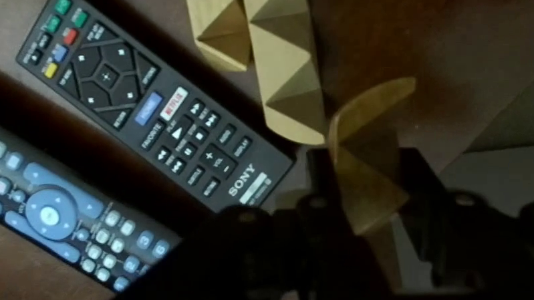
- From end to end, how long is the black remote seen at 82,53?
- around 127 millimetres
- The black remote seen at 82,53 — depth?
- around 214 millimetres
